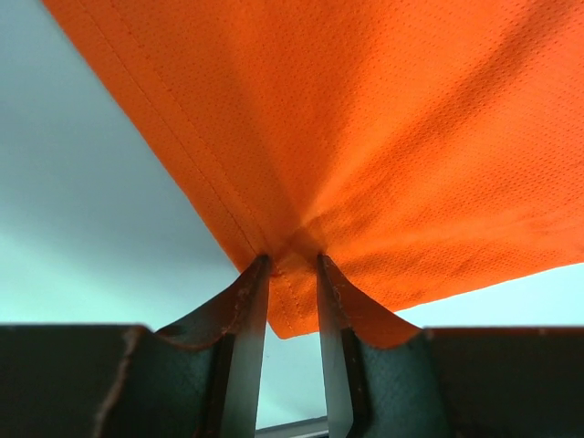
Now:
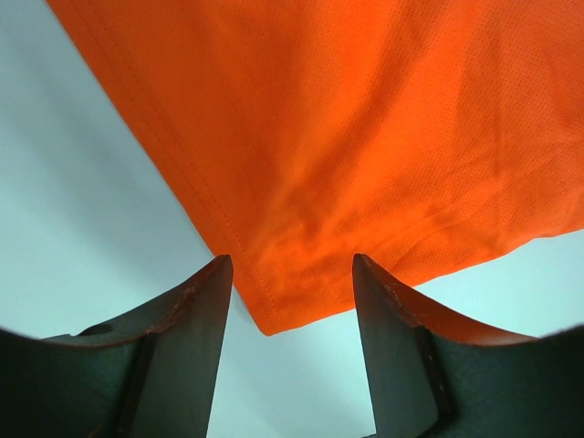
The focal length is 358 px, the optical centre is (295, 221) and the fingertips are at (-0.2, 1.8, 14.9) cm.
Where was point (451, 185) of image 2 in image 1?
[568, 179]
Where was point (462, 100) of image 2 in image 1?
out of view
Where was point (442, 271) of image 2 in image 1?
[516, 273]
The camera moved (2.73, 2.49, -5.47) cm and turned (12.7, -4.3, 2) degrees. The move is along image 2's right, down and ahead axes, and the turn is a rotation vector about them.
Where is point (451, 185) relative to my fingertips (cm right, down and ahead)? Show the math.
In image 1: (568, 179)
Lens distortion: small
With the camera's turn undone = (568, 179) rotated by (-12.7, 4.3, -2) degrees = (611, 248)
Disparity in x = 611 - 451 = 160 px
Pixels from centre = 611 - 295 = 316 px
Depth = (focal length * move right - pixels from centre * move ahead) / disparity = (358 * 2.73 - 316 * (-5.47)) / 160 = (977.34 - (-1728.52)) / 160 = 2705.86 / 160 = 16.9 cm
Right of the camera = (x - centre x) * depth / focal length = (451 - 295) * 16.9 / 358 = 7.4 cm
Down from the camera = (y - centre y) * depth / focal length = (185 - 221) * 16.9 / 358 = -1.7 cm
From the fingertips = (right, down, depth) - fingertips = (7.4, -1.7, 16.9) - (-0.2, 1.8, 14.9) = (7.6, -3.5, 2.0) cm
Would the fingertips close on that exact spot? no
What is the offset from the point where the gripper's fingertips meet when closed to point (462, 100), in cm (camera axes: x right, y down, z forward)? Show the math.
In image 1: out of view, so can't triangulate
Estimated depth: about 15.4 cm
Right of the camera: about 7.3 cm
Down from the camera: about -5.3 cm
From the fingertips = (right, down, depth) - fingertips = (7.3, -5.3, 15.4) - (-0.2, 1.8, 14.9) = (7.5, -7.1, 0.5) cm
Would the fingertips close on that exact spot? no
